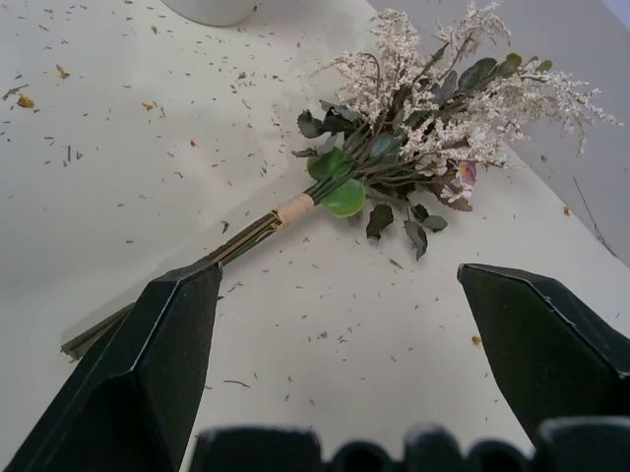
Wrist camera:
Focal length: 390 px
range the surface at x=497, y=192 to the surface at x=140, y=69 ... 12.1 inches.
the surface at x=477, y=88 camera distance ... 10.2 inches.
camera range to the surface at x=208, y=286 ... 3.7 inches.
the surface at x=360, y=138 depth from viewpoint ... 9.9 inches.
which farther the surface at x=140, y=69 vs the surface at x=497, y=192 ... The surface at x=497, y=192.
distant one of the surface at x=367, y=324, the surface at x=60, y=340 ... The surface at x=367, y=324.
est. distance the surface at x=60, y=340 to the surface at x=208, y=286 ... 5.1 inches.
